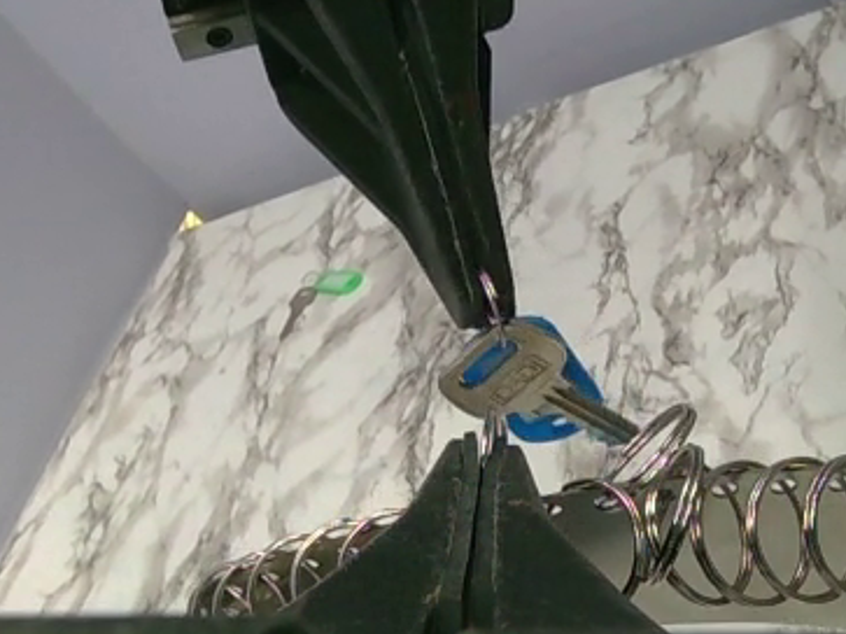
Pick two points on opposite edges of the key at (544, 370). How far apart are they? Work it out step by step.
True size ≈ 1.7 cm
Endpoints: (536, 413), (551, 336)
Apparent size = √((551 − 536)² + (413 − 336)²) = 78 px
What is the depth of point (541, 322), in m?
0.183
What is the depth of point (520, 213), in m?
0.664
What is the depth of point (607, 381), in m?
0.517
